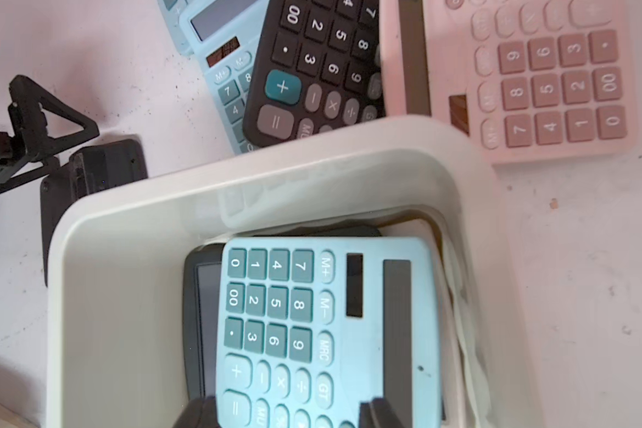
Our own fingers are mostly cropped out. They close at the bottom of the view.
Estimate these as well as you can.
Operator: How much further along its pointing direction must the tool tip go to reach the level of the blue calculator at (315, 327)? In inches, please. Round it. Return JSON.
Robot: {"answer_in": 3}
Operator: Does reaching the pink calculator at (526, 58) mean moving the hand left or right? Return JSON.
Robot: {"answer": "right"}
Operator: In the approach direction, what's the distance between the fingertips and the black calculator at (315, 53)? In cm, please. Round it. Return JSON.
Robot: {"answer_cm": 19}
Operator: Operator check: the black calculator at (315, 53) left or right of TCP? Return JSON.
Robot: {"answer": "right"}
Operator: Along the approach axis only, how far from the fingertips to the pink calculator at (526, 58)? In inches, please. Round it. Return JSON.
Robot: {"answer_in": 7}
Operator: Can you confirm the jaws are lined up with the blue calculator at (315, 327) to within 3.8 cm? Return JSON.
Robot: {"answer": false}
